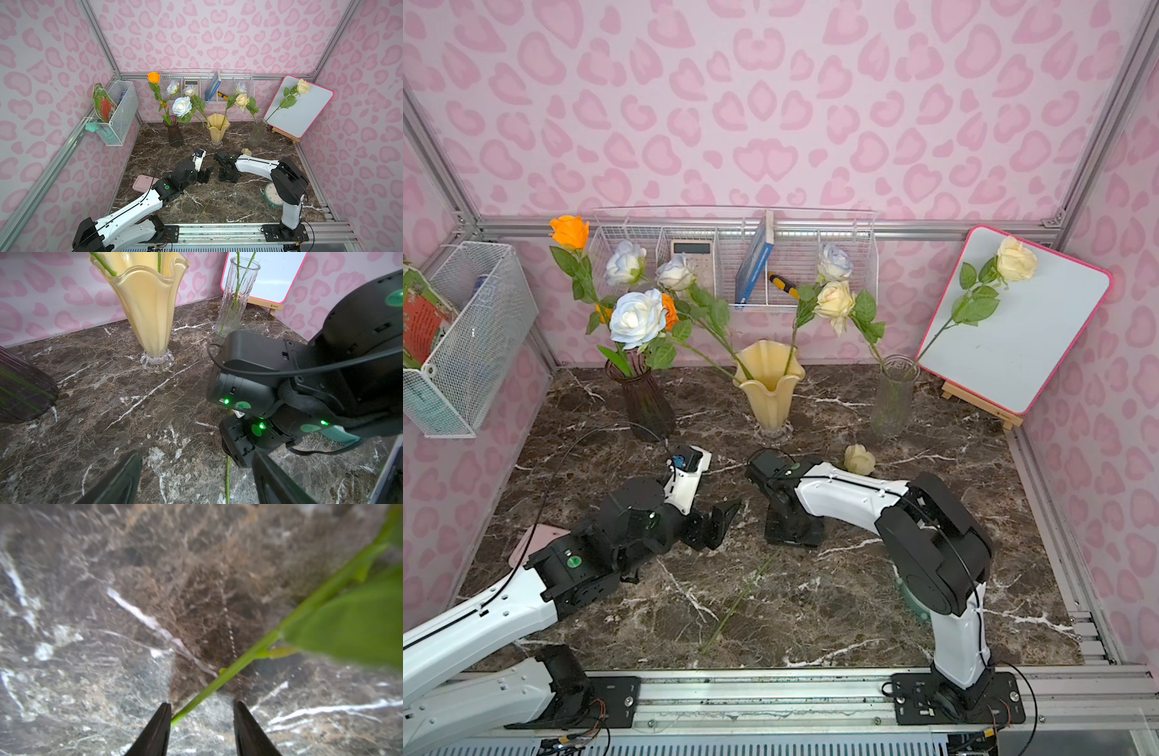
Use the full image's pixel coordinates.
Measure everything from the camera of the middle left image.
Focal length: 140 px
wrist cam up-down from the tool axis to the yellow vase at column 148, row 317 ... 2.5 in up
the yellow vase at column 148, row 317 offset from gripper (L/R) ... 3.4 in left
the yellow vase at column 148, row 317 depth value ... 9.9 in
